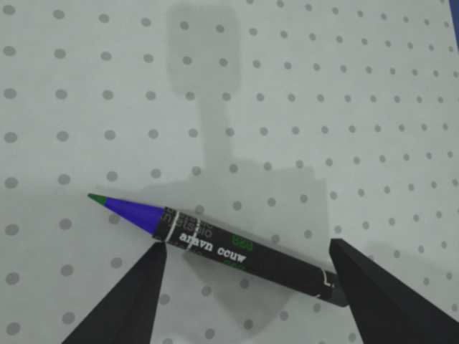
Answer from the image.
**In the wrist camera's image, what's the vertical gap between the marker at x=229, y=249 and the gripper's pointing direction? Tell me briefly.**
Just 0.002 metres down.

**In the wrist camera's image, what's the vertical gap between the spot at pixel x=100, y=80 and the gripper's pointing direction? Tell me briefly.**
Just 0.069 metres up.

**In the wrist camera's image, what's the vertical gap between the spot at pixel x=347, y=135 and the gripper's pointing direction? Tell me briefly.**
Just 0.034 metres up.

